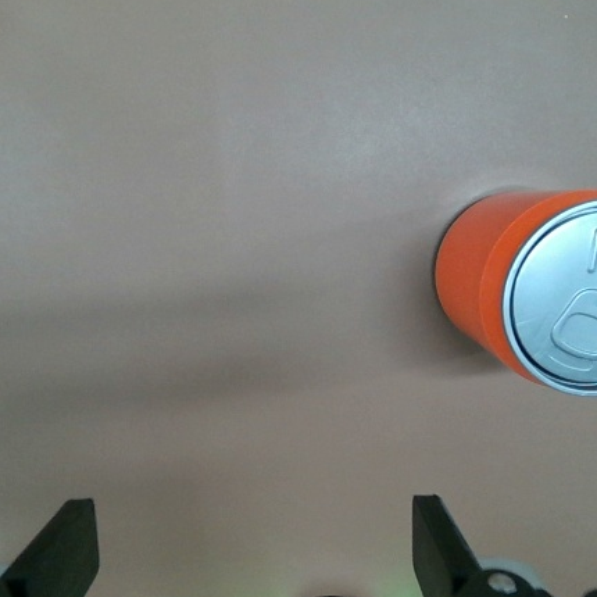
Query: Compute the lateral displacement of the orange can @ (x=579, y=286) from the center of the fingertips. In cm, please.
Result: 24.8 cm right
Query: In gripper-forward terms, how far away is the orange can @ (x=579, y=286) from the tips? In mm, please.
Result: 274 mm
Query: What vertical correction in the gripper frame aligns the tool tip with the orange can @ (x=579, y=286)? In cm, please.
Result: 4.6 cm up
